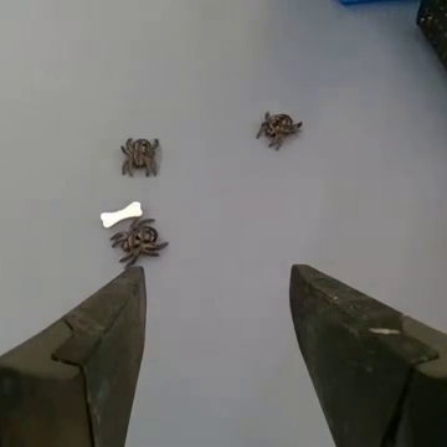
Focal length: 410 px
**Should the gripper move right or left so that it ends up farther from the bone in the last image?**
right

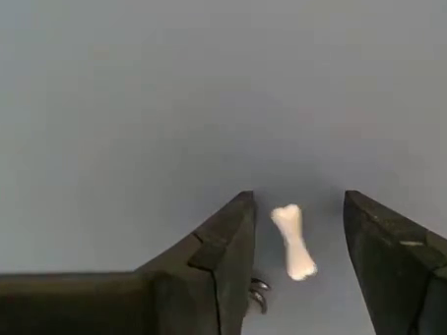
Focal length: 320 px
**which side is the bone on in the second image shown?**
right

